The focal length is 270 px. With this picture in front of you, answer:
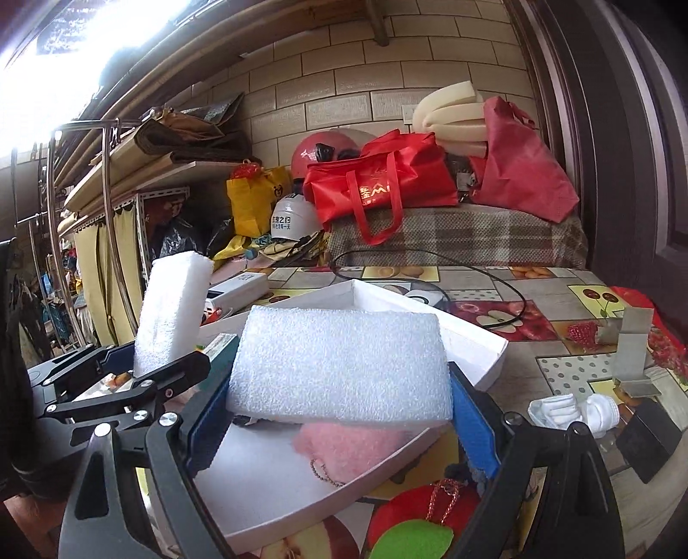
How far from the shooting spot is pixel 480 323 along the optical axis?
323 mm

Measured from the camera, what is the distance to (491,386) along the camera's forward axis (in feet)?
0.705

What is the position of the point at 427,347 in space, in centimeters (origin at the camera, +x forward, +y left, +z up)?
(10.9, -3.7, -2.4)

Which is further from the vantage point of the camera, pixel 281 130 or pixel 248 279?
pixel 281 130

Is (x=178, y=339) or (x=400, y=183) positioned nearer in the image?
(x=178, y=339)

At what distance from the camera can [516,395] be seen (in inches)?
7.71

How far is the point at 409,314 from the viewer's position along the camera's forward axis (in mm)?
121

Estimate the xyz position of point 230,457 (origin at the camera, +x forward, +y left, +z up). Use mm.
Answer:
(165, 86, -129)

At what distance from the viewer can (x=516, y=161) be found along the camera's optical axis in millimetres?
493

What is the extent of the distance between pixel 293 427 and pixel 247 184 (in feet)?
2.667

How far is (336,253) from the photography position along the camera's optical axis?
0.742 m

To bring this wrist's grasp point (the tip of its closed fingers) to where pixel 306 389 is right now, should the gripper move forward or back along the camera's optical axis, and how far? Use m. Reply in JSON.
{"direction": "back", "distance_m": 0.033}

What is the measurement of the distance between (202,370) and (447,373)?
5.13 inches

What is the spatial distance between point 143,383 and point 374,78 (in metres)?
1.146

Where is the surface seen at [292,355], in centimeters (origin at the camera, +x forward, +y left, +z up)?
(10.5, 2.0, -2.6)

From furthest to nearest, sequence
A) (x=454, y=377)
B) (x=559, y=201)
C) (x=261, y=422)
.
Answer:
(x=559, y=201)
(x=261, y=422)
(x=454, y=377)

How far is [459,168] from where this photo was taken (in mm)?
711

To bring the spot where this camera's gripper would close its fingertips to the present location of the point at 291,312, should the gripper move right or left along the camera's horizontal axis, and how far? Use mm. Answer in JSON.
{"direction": "left", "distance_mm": 23}

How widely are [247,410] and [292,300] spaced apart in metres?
0.267

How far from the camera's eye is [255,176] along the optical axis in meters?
0.819

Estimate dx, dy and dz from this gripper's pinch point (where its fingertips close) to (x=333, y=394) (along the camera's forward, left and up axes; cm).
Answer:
(-3.4, 0.4, -0.2)

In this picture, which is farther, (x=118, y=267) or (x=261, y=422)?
(x=118, y=267)

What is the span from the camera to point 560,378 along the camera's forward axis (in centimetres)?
19.7

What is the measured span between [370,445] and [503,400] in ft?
0.473

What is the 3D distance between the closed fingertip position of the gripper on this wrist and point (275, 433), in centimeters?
11.3

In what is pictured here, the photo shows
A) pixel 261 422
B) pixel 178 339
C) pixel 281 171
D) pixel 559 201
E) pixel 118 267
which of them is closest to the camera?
pixel 178 339

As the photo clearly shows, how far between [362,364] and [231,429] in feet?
0.531
